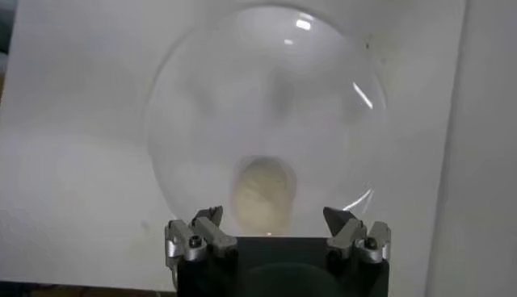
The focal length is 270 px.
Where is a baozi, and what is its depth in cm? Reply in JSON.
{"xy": [262, 194], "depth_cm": 34.0}
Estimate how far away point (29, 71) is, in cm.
31.3
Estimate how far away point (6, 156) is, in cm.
31.2
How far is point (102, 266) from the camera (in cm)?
32.9
